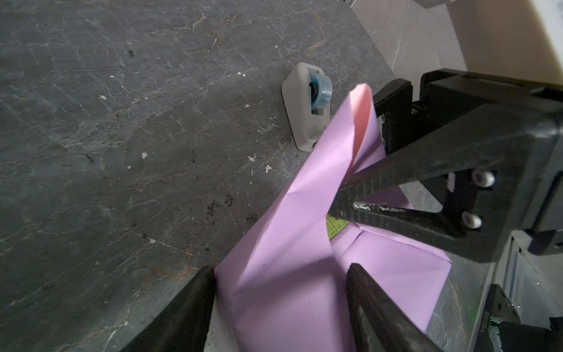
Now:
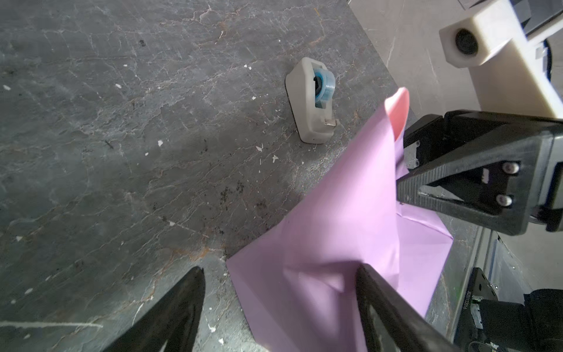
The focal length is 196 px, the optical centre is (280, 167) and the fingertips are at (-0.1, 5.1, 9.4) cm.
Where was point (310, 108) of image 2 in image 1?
[305, 115]
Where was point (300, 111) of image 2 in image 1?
[296, 119]
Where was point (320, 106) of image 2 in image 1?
[317, 112]
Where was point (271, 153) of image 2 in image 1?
[264, 163]
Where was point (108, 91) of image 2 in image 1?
[92, 102]
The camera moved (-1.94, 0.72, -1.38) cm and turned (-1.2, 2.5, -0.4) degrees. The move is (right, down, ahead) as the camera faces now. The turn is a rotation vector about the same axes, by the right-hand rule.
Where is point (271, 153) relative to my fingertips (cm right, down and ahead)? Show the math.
In image 1: (264, 163)
Lens distortion: small
Without the rotation = (264, 163) rotated by (1.2, -2.5, 0.4) degrees = (255, 159)
Shift in x = 255 - 271 = -16 px
Pixels from centre = 255 - 280 = -25 px
Depth = (focal length * move right - pixels from centre * move ahead) / shift = (196 * (-1.94) - (-25) * (-1.38)) / (-16) = (-380.24 - 34.5) / (-16) = -414.74 / (-16) = 25.9 cm
Right of the camera ~ -1.3 cm
Down from the camera ~ -1.7 cm
From the fingertips = (right, down, depth) - fingertips = (-1.3, -1.7, 25.9) - (-0.1, 5.1, 9.4) = (-1.2, -6.8, 16.5) cm
Would closing now pinch that exact spot? no
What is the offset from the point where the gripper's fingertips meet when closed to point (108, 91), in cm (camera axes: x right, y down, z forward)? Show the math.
In image 1: (92, 102)
Lens distortion: small
Without the rotation = (92, 102) rotated by (1.2, -2.5, 0.4) degrees = (74, 93)
Shift in x = 74 - 108 = -34 px
Pixels from centre = 74 - 280 = -206 px
Depth = (focal length * move right - pixels from centre * move ahead) / shift = (196 * (-1.94) - (-206) * (-1.38)) / (-34) = (-380.24 - 284.28) / (-34) = -664.52 / (-34) = 19.5 cm
Right of the camera ~ -17.2 cm
Down from the camera ~ -7.0 cm
From the fingertips = (right, down, depth) - fingertips = (-17.2, -7.0, 19.5) - (-0.1, 5.1, 9.4) = (-17.1, -12.1, 10.1) cm
Would closing now pinch that exact spot? no
